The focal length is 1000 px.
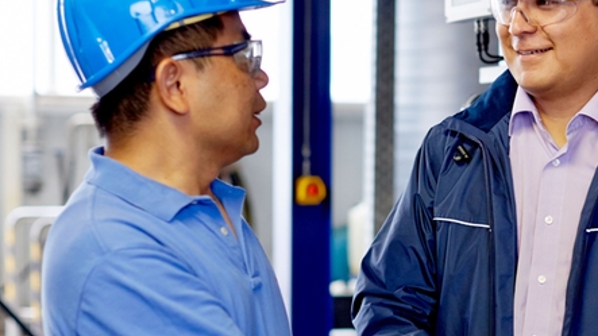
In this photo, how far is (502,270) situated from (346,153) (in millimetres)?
4524

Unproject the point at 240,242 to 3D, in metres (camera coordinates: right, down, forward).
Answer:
(-0.08, 0.10, 1.33)

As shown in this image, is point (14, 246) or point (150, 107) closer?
point (150, 107)

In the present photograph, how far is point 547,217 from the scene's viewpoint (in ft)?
5.22

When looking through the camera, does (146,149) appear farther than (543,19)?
No

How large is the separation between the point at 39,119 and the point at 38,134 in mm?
83

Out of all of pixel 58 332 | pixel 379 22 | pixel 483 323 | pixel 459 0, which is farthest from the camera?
pixel 379 22

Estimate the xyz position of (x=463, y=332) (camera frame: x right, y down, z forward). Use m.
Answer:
(0.27, 0.27, 1.63)

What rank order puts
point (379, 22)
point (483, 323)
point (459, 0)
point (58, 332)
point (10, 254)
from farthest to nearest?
point (10, 254) → point (379, 22) → point (459, 0) → point (483, 323) → point (58, 332)

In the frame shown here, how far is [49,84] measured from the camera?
18.7 feet

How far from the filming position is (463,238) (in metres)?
1.64

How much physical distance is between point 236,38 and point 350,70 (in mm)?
4739

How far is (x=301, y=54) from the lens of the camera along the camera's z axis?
3.81m

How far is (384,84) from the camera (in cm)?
347

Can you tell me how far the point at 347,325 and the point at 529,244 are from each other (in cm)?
392

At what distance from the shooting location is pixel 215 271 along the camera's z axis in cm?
120

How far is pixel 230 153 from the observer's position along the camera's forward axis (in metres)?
1.32

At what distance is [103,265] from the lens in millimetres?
1115

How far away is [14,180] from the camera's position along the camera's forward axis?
5.66 metres

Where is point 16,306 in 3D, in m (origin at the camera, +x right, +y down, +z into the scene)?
(-1.49, 0.74, 5.46)

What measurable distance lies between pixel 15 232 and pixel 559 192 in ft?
13.9

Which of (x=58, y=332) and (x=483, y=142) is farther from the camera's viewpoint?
(x=483, y=142)

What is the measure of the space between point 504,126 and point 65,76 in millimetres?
4424
